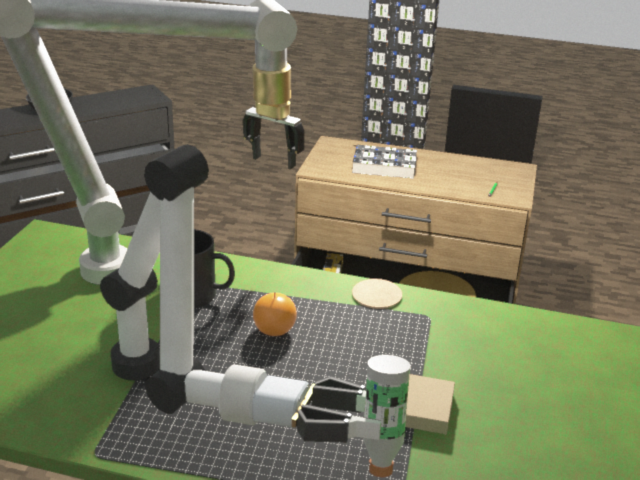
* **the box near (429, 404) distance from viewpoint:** 1.27 m
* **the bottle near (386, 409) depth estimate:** 1.07 m
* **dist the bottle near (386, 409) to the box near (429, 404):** 0.21 m
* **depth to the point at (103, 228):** 1.49 m
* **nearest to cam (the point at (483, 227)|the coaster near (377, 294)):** The coaster near (377, 294)
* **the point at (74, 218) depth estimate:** 2.69 m
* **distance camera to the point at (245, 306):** 1.50 m
